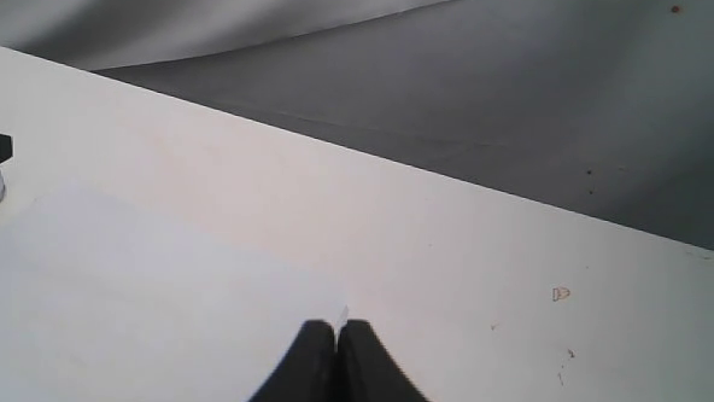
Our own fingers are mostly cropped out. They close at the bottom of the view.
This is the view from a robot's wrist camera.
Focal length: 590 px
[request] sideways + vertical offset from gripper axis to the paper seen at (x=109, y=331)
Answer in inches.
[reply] 6.5 to the left, then 6.3 down
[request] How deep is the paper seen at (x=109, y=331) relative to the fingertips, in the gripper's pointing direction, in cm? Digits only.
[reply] 30.3
